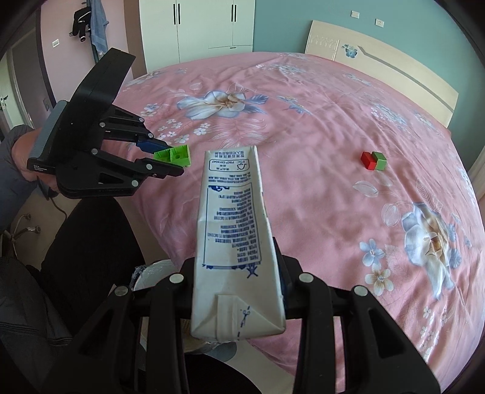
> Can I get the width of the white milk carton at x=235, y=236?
Just about 3.6 cm.
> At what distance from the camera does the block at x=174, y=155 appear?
It's about 20.7 cm away.
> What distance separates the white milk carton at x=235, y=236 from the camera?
Maybe 8.7 cm.
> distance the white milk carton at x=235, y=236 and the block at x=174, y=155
Looks like 15.9 cm.
